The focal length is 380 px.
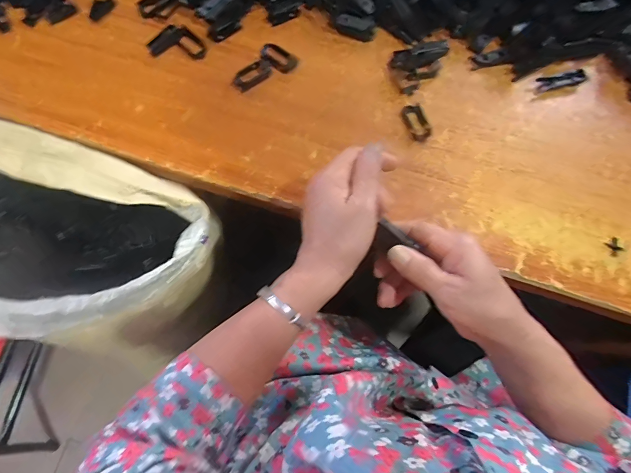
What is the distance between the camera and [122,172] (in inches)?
15.84

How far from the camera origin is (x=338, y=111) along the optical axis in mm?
478

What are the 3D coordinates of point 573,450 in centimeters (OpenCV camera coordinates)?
(21.1, 17.7, 33.9)

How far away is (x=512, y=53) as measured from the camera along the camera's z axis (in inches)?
20.47

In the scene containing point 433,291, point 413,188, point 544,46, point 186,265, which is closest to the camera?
point 433,291

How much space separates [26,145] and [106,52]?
150 mm

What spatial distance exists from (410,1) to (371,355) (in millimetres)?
448

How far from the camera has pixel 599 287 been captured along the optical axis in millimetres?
456

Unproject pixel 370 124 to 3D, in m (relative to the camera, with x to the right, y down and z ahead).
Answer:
(0.065, -0.137, 0.475)

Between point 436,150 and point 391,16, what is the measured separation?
185mm

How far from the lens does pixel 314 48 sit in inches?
19.16

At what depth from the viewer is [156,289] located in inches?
14.64

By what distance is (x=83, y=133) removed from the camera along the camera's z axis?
42.2 centimetres

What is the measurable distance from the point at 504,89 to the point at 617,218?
0.202 metres

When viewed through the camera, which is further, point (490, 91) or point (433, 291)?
point (490, 91)

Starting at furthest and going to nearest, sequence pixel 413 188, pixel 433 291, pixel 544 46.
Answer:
pixel 544 46, pixel 413 188, pixel 433 291

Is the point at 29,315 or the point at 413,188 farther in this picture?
the point at 413,188

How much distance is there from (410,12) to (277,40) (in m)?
0.171

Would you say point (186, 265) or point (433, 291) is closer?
point (433, 291)

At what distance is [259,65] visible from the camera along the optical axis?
47.2 cm

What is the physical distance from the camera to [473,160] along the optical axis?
48.0cm

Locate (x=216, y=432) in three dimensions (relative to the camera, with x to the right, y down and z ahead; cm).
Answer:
(-7.6, 14.8, 28.0)

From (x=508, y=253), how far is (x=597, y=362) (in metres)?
0.584
